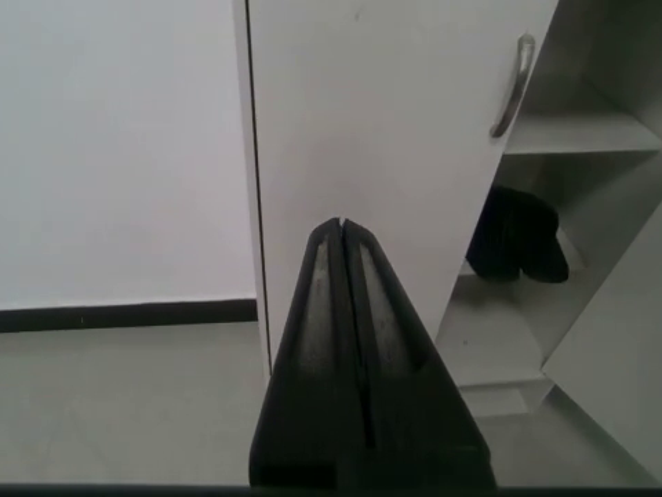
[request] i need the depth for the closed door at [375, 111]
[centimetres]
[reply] 38.7 centimetres
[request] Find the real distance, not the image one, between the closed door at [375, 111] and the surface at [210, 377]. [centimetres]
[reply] 69.3 centimetres
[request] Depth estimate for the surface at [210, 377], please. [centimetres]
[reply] 89.6 centimetres
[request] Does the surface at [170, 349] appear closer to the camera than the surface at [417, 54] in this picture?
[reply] Nope
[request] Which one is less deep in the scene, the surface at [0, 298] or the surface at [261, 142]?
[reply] The surface at [261, 142]
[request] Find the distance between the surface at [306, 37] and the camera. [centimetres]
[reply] 33.3 centimetres
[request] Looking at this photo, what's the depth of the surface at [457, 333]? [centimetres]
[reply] 85.0 centimetres
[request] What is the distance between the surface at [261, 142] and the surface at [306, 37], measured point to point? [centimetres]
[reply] 9.3 centimetres
